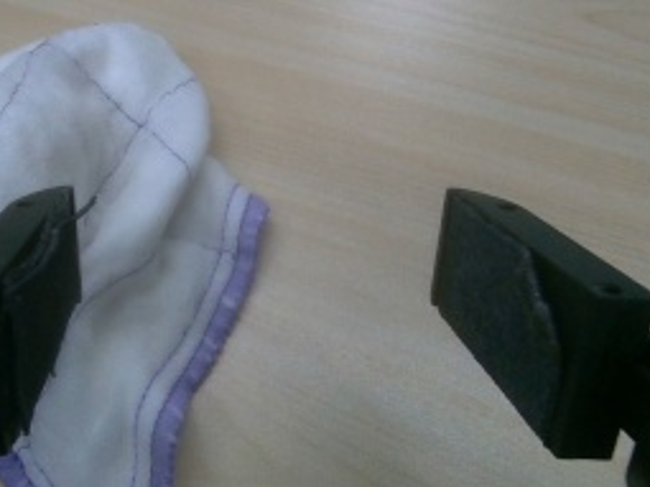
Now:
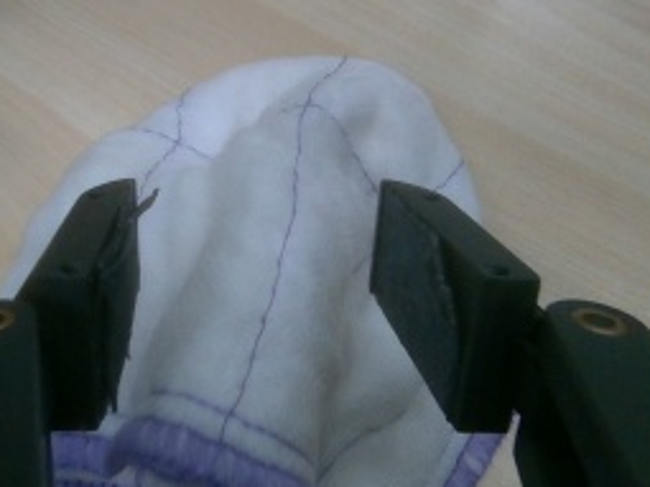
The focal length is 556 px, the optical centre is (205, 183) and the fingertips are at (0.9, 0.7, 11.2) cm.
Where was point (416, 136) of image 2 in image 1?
[144, 61]
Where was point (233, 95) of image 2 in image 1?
[1, 64]
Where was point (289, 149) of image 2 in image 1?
[17, 72]
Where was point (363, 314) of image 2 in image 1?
[105, 182]
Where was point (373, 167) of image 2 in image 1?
[110, 87]
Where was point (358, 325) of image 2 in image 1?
[99, 196]
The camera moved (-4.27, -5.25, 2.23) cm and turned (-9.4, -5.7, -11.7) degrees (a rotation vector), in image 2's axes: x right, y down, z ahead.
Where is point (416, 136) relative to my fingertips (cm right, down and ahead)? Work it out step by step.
In image 1: (144, 61)
Lens distortion: small
Corrected for the turn = (144, 61) rotated by (9.4, 5.7, 11.7) degrees = (234, -43)
Parallax in x = 234 - 416 = -182 px
Pixels from centre = 234 - 205 = 29 px
Depth = (focal length * move right - pixels from centre * move ahead) / parallax = (556 * (-4.27) - 29 * 2.23) / (-182) = (-2374.12 - 64.67) / (-182) = -2438.79 / (-182) = 13.4 cm
Right of the camera = (x - centre x) * depth / focal length = (416 - 205) * 13.4 / 556 = 5.1 cm
Down from the camera = (y - centre y) * depth / focal length = (136 - 183) * 13.4 / 556 = -1.1 cm
From the fingertips = (right, down, depth) - fingertips = (5.1, -1.1, 13.4) - (0.9, 0.7, 11.2) = (4.2, -1.8, 2.2) cm
Between the fingers? no
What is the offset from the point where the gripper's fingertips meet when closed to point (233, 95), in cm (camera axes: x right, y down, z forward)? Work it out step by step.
In image 1: (1, 64)
Lens distortion: small
Corrected for the turn = (1, 64) rotated by (9.4, 5.7, 11.7) degrees = (90, -65)
Parallax in y = -65 - 95 = -160 px
Pixels from centre = -65 - 183 = -248 px
Depth = (focal length * move down - pixels from centre * move ahead) / parallax = (556 * (-5.25) - (-248) * 2.23) / (-160) = (-2919 - (-553.04)) / (-160) = -2365.96 / (-160) = 14.8 cm
Right of the camera = (x - centre x) * depth / focal length = (233 - 205) * 14.8 / 556 = 0.7 cm
Down from the camera = (y - centre y) * depth / focal length = (95 - 183) * 14.8 / 556 = -2.3 cm
From the fingertips = (right, down, depth) - fingertips = (0.7, -2.3, 14.8) - (0.9, 0.7, 11.2) = (-0.2, -3.0, 3.6) cm
Between the fingers? no
